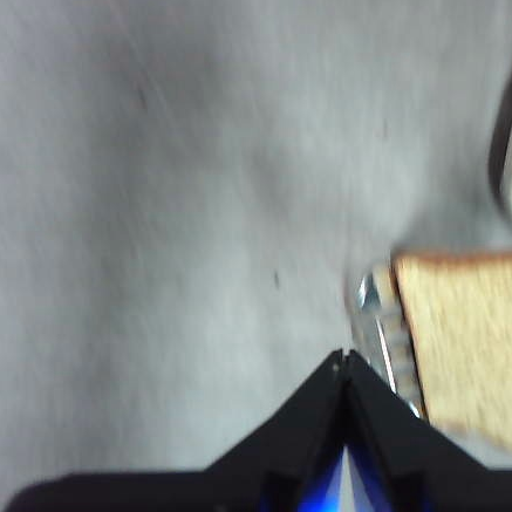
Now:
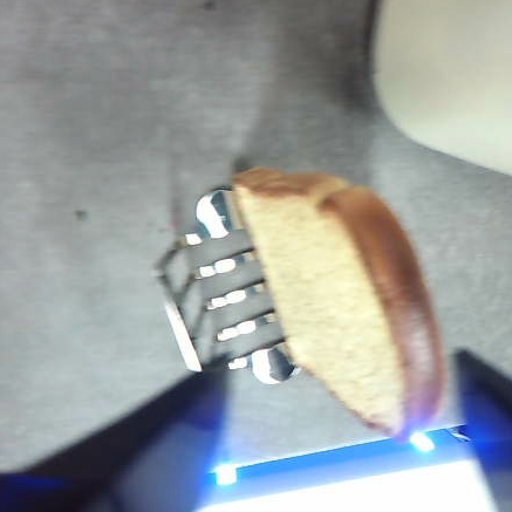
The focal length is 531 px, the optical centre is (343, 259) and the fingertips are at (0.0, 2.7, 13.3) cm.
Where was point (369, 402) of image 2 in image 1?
out of view
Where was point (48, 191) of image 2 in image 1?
[256, 258]
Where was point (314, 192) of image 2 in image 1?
out of view
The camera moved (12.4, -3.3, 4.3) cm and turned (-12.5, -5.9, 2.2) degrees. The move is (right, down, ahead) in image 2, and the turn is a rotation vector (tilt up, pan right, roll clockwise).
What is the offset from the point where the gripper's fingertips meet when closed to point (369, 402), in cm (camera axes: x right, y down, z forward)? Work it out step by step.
In image 1: out of view, so can't triangulate
Depth by eye: about 21.3 cm
Right of the camera = (x - centre x) * depth / focal length = (369 - 343) * 21.3 / 531 = 1.0 cm
Down from the camera = (y - centre y) * depth / focal length = (402 - 259) * 21.3 / 531 = 5.7 cm
Offset = (right, down, depth) - fingertips = (1.0, 5.7, 21.3) - (0.0, 2.7, 13.3) = (1.0, 3.0, 8.0) cm
Between the fingers? no
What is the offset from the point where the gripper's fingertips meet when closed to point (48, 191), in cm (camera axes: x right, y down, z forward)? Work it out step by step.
In image 1: (256, 258)
Lens distortion: small
Corrected for the turn = (256, 258) rotated by (12.5, 5.9, -2.2) degrees = (308, 143)
Parallax in x = 308 - 48 = 260 px
Pixels from centre = 308 - 343 = -35 px
Depth = (focal length * move right - pixels from centre * move ahead) / parallax = (531 * 12.4 - (-35) * 4.3) / 260 = (6584.4 - (-150.5)) / 260 = 6734.9 / 260 = 25.9 cm
Right of the camera = (x - centre x) * depth / focal length = (48 - 343) * 25.9 / 531 = -14.4 cm
Down from the camera = (y - centre y) * depth / focal length = (191 - 259) * 25.9 / 531 = -3.3 cm
Offset = (right, down, depth) - fingertips = (-14.4, -3.3, 25.9) - (0.0, 2.7, 13.3) = (-14.4, -6.0, 12.6) cm
Between the fingers? no
